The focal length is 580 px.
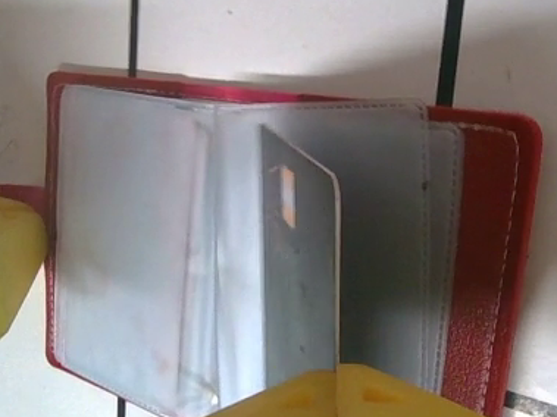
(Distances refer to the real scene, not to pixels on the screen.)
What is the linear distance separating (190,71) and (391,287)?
0.085 m

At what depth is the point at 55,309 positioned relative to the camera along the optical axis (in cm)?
20.7

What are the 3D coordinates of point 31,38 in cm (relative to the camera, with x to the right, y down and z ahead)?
(-8.6, -5.9, 20.6)

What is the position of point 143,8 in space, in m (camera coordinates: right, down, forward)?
(-0.040, -0.060, 0.174)

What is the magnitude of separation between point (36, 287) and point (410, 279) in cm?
15.5

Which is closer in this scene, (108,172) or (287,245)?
(287,245)

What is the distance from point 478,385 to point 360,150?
0.058m

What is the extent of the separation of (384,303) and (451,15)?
6.5cm

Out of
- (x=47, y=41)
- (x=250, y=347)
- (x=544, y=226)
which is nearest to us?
(x=544, y=226)

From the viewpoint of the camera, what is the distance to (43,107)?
20.7 centimetres

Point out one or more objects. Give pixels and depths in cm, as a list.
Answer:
- grey credit card [303,270]: 12.8 cm

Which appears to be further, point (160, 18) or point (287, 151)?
point (160, 18)

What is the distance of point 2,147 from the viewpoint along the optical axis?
0.737ft

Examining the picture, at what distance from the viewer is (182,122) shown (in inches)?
6.38

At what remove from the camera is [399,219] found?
124 millimetres

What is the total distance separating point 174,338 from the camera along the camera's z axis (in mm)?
174

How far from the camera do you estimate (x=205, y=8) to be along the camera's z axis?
160 millimetres

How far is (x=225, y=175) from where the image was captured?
15.5 centimetres
